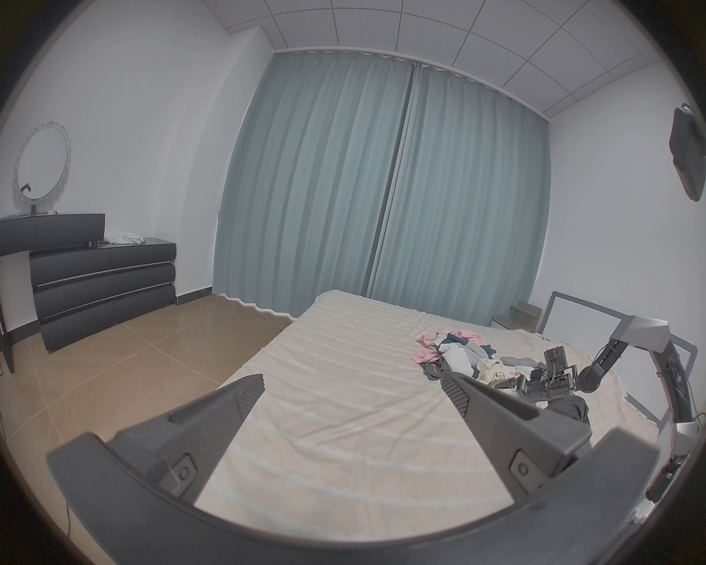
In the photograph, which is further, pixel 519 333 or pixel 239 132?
pixel 239 132

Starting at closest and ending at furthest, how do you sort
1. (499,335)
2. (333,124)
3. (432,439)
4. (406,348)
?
(432,439) → (406,348) → (499,335) → (333,124)

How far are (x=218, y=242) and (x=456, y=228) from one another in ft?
7.451

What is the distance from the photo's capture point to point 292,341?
2.157ft

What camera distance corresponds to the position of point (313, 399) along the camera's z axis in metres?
0.414

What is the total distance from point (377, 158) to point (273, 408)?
1.778 m

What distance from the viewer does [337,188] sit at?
1.530 m

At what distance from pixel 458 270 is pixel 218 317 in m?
2.143

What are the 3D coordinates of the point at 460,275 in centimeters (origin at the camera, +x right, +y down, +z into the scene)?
(98.5, -6.4, 158.7)

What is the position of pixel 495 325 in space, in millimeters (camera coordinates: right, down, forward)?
(1473, 441, 1646)

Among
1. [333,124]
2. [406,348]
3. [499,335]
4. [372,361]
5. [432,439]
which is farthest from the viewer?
[333,124]

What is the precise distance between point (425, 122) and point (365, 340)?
1894 mm

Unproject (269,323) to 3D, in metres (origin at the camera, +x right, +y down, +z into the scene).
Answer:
(-0.727, 0.359, 1.581)

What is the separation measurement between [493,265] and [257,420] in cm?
201.9

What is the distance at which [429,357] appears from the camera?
66.3 cm

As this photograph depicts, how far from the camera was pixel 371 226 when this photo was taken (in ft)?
5.141

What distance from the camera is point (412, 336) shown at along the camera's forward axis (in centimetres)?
91.5

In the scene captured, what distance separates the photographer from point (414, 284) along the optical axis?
5.355 ft

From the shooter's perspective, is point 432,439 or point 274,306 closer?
point 432,439

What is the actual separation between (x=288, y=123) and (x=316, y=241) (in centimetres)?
119.7

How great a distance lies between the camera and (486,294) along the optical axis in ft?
5.260

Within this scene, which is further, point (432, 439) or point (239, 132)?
point (239, 132)

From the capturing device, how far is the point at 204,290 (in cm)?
165.8
